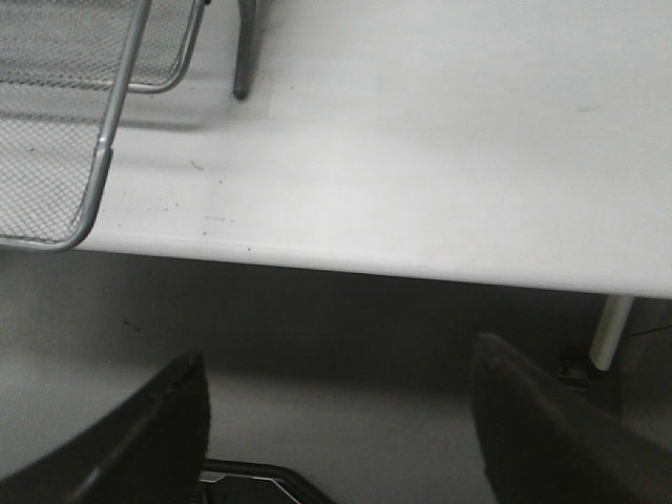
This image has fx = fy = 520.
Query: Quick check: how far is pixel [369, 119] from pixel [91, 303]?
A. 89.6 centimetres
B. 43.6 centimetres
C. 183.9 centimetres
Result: A
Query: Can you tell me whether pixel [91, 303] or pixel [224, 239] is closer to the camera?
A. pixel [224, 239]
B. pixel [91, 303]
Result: A
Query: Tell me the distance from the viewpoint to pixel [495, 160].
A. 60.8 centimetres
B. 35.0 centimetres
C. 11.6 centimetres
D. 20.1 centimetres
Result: B
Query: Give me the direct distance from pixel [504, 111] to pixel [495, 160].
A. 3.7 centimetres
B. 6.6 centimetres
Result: A
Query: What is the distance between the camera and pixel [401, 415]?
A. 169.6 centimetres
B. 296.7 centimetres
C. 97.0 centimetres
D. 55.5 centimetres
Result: C
